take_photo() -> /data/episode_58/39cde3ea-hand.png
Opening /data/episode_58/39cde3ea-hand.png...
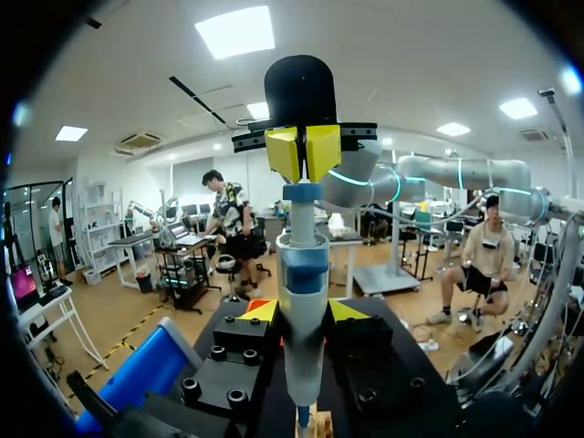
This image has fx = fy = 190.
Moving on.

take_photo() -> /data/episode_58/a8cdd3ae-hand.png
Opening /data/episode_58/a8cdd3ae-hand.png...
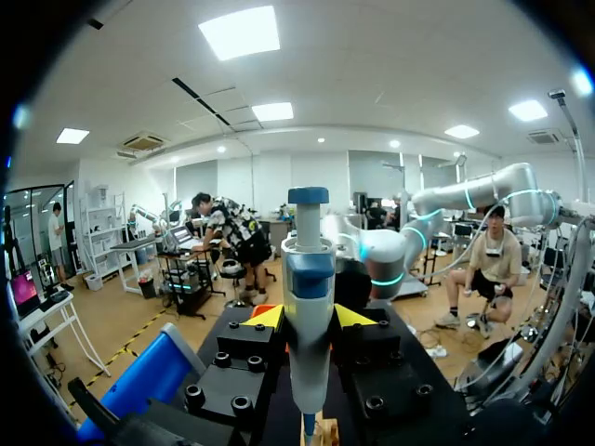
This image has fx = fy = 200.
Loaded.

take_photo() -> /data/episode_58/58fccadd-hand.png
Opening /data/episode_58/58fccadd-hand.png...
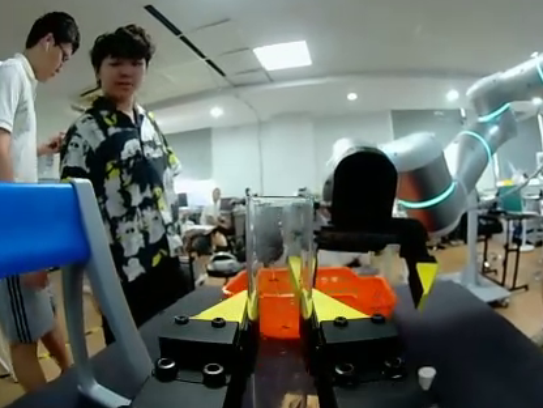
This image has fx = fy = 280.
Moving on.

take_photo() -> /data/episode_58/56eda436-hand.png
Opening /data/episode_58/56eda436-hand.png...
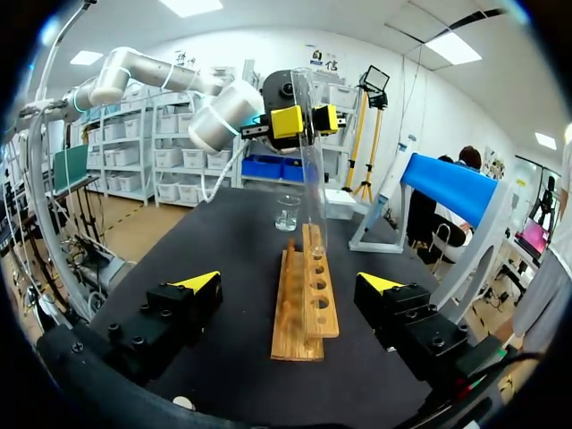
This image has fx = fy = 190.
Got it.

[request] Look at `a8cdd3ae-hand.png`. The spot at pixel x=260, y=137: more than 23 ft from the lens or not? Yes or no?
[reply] no
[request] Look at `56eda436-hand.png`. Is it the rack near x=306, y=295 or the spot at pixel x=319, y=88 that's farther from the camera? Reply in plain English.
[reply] Between the spot at pixel x=319, y=88 and the rack near x=306, y=295, the one that lies farther from the camera is the spot at pixel x=319, y=88.
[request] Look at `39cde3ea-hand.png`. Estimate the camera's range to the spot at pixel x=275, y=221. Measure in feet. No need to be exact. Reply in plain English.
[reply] In camera coordinates, the spot at pixel x=275, y=221 has a depth of 13 ft.
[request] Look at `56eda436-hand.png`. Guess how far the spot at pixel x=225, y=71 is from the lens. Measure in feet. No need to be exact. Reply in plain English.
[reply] The spot at pixel x=225, y=71 sits 5 ft from the camera.
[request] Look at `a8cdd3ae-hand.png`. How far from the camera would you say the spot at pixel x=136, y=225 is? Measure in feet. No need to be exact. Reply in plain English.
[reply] The spot at pixel x=136, y=225 has a depth from the camera of 7 ft.
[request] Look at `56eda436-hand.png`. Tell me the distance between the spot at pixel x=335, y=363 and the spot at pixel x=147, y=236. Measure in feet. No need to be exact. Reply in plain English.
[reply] Going straight from the spot at pixel x=335, y=363 to the spot at pixel x=147, y=236 covers 7 ft.
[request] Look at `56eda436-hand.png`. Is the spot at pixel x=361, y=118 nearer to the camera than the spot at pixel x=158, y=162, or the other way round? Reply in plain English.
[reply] Of the spot at pixel x=158, y=162 and the spot at pixel x=361, y=118, nearest the camera position is the spot at pixel x=361, y=118.
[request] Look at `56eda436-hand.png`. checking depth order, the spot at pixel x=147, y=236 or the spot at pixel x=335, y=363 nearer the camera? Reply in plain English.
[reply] Looking at the spot at pixel x=147, y=236 and the spot at pixel x=335, y=363, the camera sits closer to the spot at pixel x=335, y=363.
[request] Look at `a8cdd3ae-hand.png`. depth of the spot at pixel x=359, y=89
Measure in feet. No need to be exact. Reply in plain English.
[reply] The camera is separated from the spot at pixel x=359, y=89 by 7 ft.
